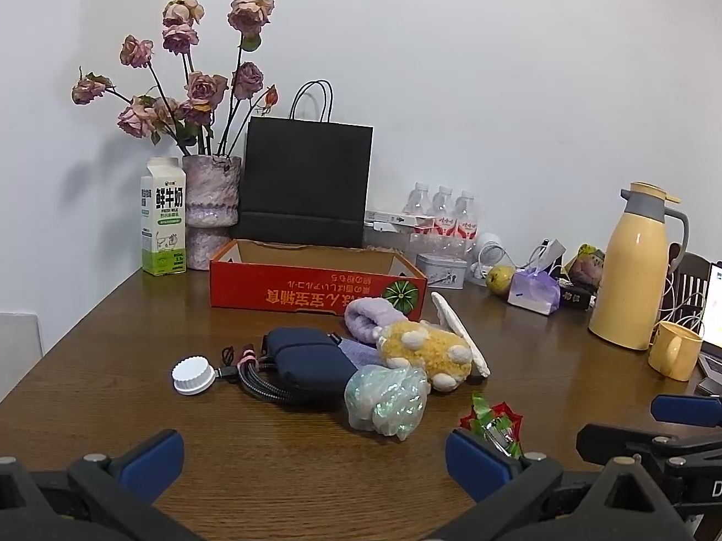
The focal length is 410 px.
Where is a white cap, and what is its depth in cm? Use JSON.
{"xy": [193, 375], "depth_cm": 36.5}
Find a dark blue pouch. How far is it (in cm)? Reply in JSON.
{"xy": [309, 361], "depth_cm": 36.6}
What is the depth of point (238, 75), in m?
0.626
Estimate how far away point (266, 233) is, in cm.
81.3
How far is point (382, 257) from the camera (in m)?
0.806
